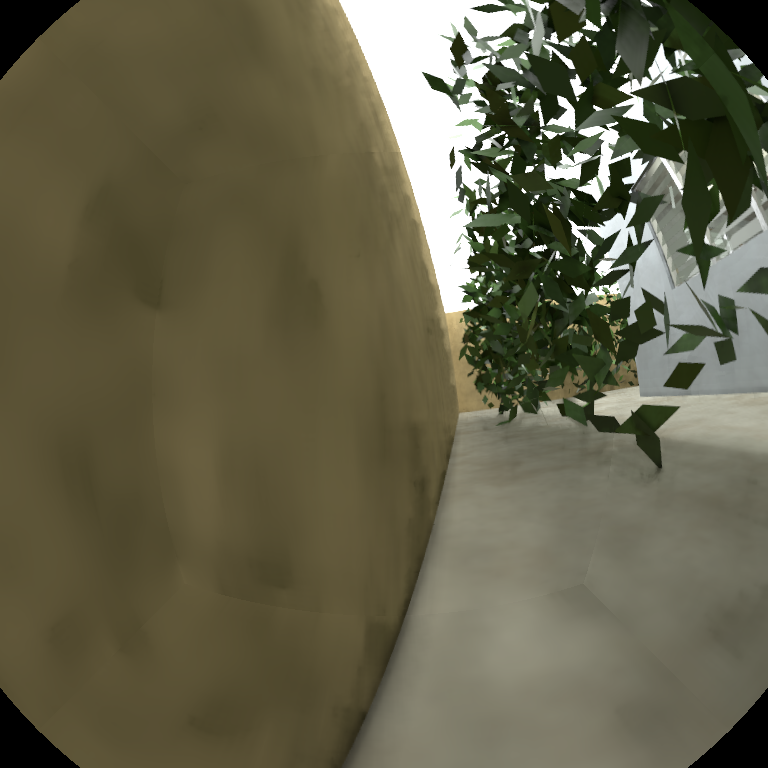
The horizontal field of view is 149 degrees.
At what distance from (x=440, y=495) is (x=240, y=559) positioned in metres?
0.77

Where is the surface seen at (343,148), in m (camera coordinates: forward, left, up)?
(0.301, 0.053, 0.311)

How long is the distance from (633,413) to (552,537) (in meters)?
0.44

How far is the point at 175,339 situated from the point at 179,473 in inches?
1.76

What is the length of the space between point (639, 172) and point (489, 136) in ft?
7.56

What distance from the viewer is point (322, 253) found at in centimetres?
21.3

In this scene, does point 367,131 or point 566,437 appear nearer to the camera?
point 367,131

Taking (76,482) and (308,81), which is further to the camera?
(308,81)

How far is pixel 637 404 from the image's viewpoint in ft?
6.33

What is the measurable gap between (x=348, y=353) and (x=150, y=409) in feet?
0.60

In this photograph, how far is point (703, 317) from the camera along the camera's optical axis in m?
1.29

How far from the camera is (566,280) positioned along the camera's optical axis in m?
1.04

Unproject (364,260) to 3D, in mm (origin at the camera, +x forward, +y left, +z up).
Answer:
(331, 23, 147)

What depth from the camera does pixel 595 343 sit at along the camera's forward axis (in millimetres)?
4727

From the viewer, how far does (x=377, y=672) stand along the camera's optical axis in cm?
18.1

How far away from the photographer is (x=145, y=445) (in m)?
0.07

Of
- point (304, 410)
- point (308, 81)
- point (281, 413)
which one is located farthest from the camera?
point (308, 81)

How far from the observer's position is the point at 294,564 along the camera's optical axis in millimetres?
125

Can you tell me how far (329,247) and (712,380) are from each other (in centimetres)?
283.7

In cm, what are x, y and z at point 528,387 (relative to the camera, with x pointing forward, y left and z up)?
(166.0, -88.5, -2.1)

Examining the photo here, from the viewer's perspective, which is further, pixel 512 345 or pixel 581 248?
pixel 512 345

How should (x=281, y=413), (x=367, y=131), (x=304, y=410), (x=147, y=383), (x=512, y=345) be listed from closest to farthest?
(x=147, y=383), (x=281, y=413), (x=304, y=410), (x=367, y=131), (x=512, y=345)

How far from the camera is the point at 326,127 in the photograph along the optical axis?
0.802 ft
